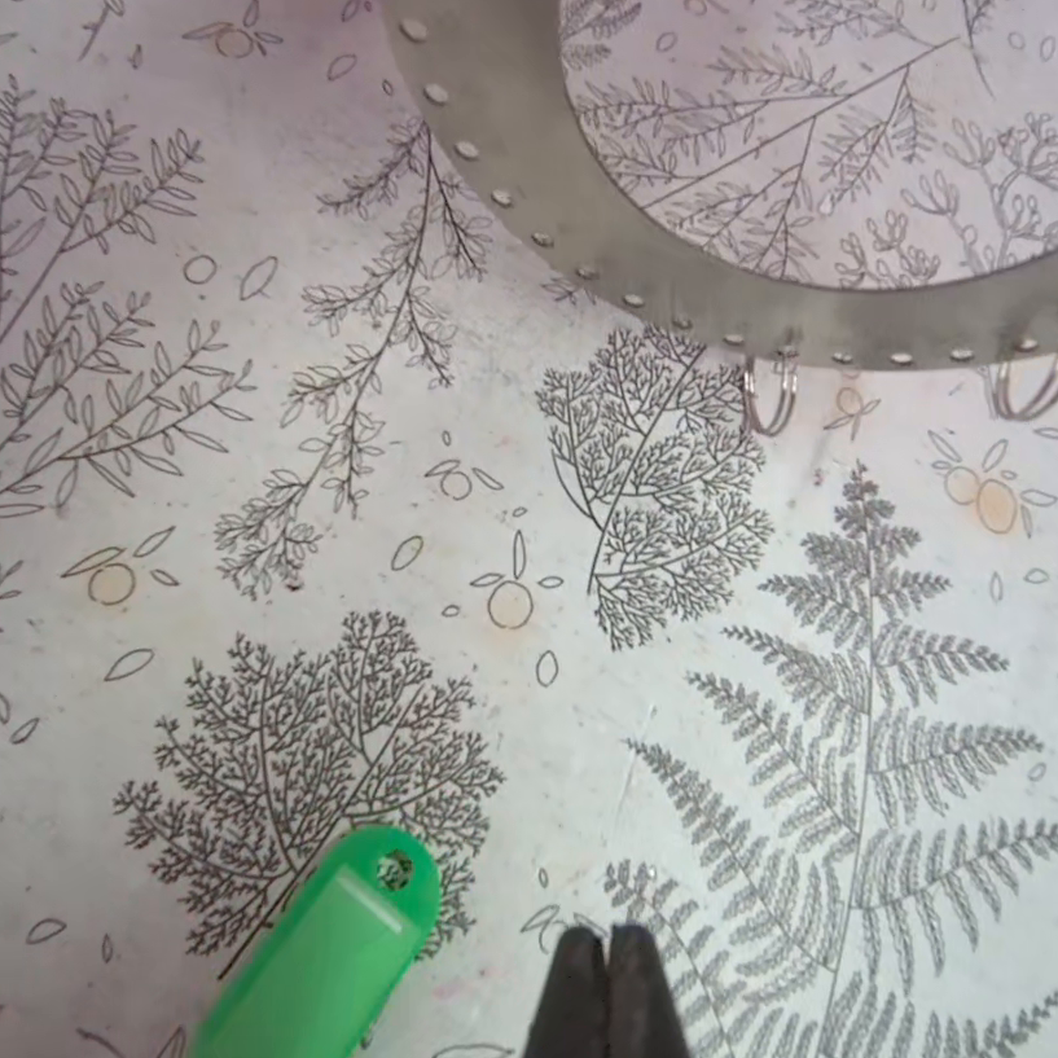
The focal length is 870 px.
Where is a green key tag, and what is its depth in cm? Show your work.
Location: (279, 1036)
Endpoints: (256, 949), (368, 1027)
Size in pixels = √((368 − 256)² + (1027 − 949)²) = 136 px
Actual size ≈ 2.1 cm
Depth = focal length × actual size / size in pixels = 870 × 2.1 / 136 = 13.4 cm
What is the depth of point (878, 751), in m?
0.19
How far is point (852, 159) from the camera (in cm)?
23.6
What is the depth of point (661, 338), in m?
0.20
